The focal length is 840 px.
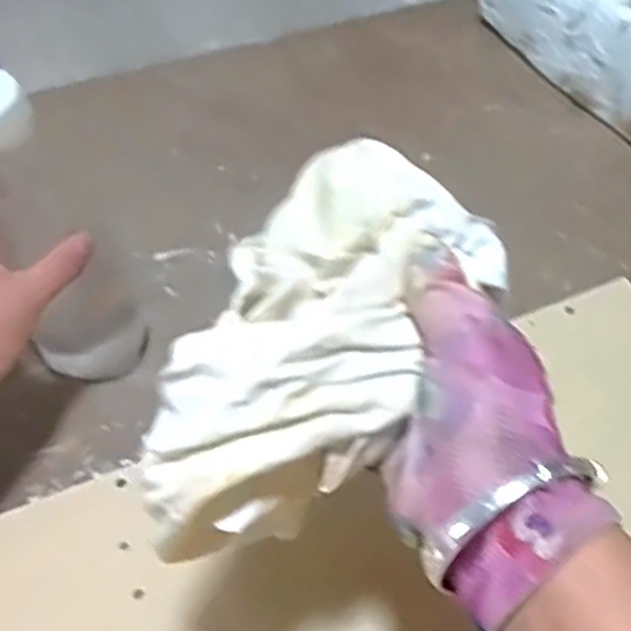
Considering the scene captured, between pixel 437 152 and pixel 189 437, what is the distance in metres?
0.506

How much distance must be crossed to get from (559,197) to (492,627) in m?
0.511

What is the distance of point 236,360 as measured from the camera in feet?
0.943

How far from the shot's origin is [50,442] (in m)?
0.581

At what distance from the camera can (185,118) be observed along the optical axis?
0.781m

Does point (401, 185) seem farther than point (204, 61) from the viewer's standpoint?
No

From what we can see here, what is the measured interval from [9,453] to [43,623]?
0.513 ft

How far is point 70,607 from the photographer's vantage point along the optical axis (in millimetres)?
480

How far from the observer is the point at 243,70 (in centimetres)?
81.9

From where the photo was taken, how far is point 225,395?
286mm

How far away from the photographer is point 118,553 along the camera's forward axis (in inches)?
19.62

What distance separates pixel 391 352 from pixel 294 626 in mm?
225

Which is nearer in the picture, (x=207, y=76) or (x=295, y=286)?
(x=295, y=286)

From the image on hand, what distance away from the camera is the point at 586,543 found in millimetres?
235

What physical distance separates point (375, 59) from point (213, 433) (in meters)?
0.599

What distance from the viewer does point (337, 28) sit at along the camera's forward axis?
851mm

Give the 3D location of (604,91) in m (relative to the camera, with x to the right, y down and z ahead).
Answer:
(0.246, -0.190, 0.717)

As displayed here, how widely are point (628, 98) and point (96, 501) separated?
517 millimetres

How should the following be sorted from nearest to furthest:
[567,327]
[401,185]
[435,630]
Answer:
[401,185] → [435,630] → [567,327]

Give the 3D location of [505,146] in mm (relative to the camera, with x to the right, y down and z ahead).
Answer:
(167, -147, 738)

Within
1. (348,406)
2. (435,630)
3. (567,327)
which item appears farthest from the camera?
(567,327)

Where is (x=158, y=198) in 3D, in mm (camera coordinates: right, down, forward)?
(-126, -93, 700)

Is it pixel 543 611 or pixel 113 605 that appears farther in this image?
pixel 113 605
